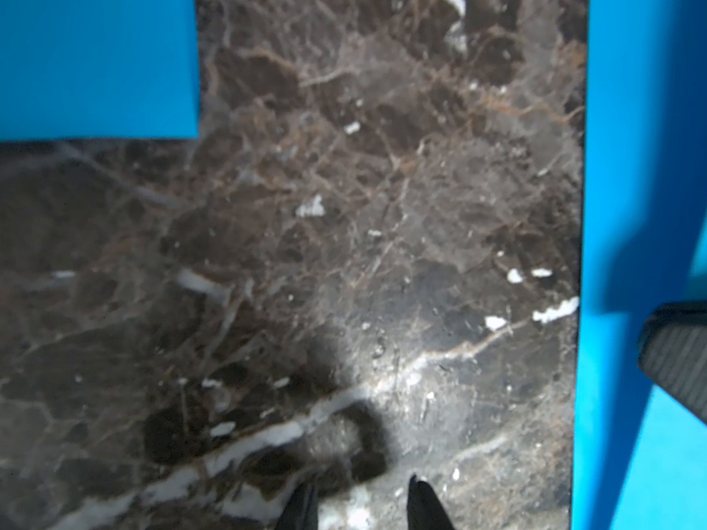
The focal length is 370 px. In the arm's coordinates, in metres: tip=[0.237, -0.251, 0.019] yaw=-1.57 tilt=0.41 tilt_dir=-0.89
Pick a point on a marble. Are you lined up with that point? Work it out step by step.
Marble: at (150, 331)
Spot straight below the gripper: (350, 482)
Error right in the image: about -0.045 m
Error up in the image: about 0.046 m
Image right, in the arm's axes = (cos(yaw), sin(yaw)) = (cos(-1.57), sin(-1.57)) = (0.001, -1.000)
Image up, in the arm's axes = (-sin(yaw), cos(yaw)) = (1.000, 0.001)
Move = error right * image right + error up * image up = -0.045 * (0.001, -1.000) + 0.046 * (1.000, 0.001) = (0.046, 0.045) m
New position = tip + move = (0.237, -0.251) + (0.046, 0.045) = (0.283, -0.206) m
Distance to move = sqrt(0.046^2 + 0.045^2) = 0.064 m
Lined up (within 0.02 m)? 0.064 >= 0.02, so no
